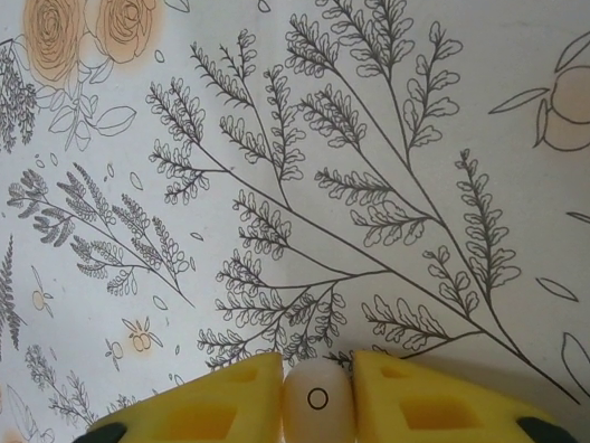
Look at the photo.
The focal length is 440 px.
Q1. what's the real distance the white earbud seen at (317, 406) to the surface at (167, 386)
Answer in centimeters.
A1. 6.6

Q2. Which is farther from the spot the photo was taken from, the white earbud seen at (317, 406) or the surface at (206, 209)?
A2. surface at (206, 209)

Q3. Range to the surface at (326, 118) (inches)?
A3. 3.6

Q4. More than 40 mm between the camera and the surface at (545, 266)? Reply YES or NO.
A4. YES

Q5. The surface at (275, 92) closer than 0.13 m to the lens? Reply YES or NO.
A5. YES

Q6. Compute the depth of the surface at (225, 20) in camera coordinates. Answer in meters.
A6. 0.106

